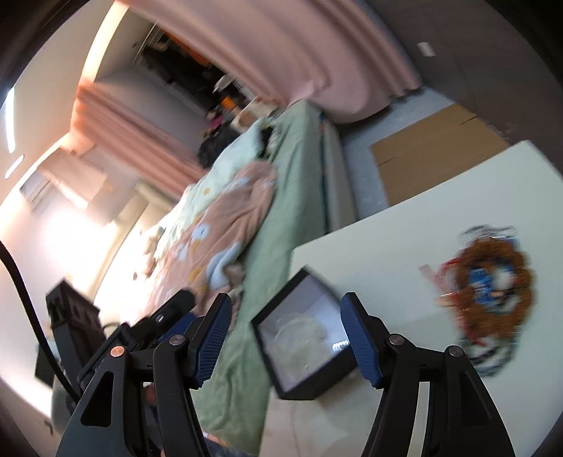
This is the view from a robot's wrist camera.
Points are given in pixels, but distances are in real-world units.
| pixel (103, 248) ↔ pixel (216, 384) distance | 2.08 m |
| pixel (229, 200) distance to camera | 0.63 m |
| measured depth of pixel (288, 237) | 0.44 m |
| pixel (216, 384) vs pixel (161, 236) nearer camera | pixel (216, 384) |
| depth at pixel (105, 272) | 1.52 m |
